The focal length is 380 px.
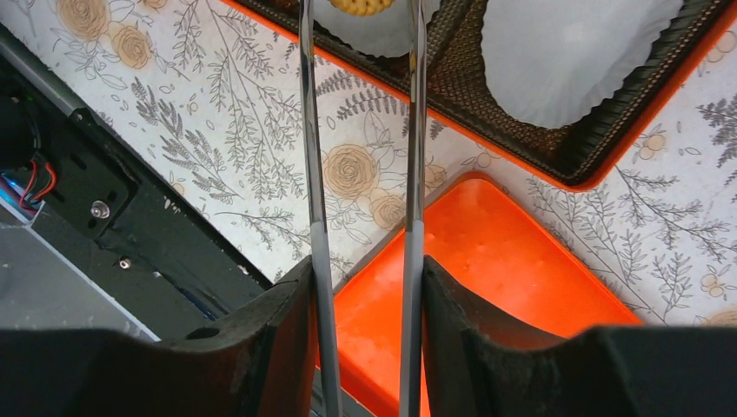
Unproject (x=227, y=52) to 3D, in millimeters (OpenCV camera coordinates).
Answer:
(-97, -107, 250)

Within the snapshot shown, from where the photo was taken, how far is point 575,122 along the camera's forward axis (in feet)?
0.711

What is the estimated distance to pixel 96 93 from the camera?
0.901 ft

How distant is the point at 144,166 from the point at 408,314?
26.7cm

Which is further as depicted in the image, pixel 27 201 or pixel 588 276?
pixel 27 201

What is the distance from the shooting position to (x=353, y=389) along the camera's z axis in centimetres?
31.6

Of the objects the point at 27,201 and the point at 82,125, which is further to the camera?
the point at 27,201

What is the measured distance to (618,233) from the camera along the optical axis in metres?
0.249

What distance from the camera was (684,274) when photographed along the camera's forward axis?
0.251 meters

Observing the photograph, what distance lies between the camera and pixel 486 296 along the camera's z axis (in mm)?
278

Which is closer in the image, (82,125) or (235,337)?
(235,337)

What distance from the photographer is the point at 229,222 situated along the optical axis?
0.294 meters

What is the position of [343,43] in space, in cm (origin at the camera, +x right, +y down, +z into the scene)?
(-1.6, -9.7, 21.5)

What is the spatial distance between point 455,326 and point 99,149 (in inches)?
12.48

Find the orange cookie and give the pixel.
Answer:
[358,5]

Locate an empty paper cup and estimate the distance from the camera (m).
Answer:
[574, 52], 0.213 m

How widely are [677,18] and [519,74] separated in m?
0.074

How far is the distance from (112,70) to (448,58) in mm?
236

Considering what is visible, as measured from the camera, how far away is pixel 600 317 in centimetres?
26.9
